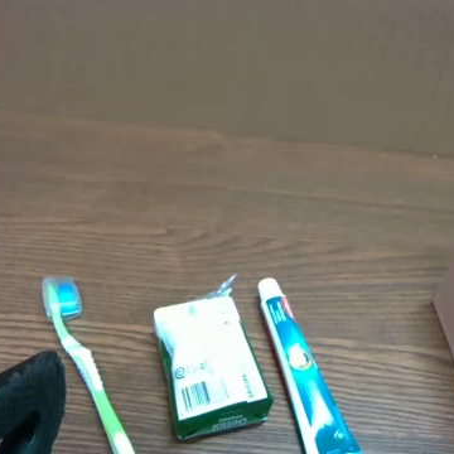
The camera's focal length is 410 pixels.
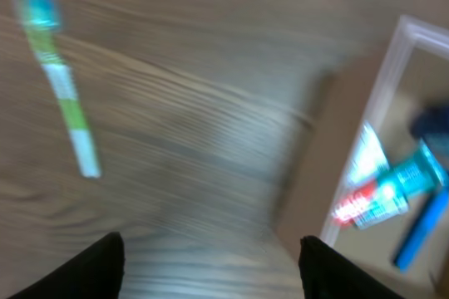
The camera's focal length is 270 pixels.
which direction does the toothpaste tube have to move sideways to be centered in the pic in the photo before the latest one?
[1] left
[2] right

[1] left

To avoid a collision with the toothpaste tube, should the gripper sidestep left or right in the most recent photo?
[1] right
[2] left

[2] left

